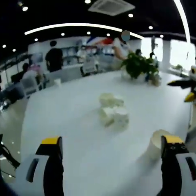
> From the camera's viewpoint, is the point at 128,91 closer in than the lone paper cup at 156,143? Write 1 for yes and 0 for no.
0
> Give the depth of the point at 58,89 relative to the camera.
Estimated at 0.919 m.
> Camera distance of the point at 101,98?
0.463 m, roughly.
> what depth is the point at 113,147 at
That's 0.278 m.
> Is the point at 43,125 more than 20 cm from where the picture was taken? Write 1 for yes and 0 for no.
1
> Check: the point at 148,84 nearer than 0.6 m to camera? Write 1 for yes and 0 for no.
0
